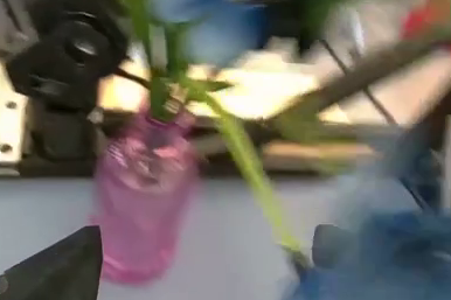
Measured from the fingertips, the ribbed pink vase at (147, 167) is 10.9 cm away.
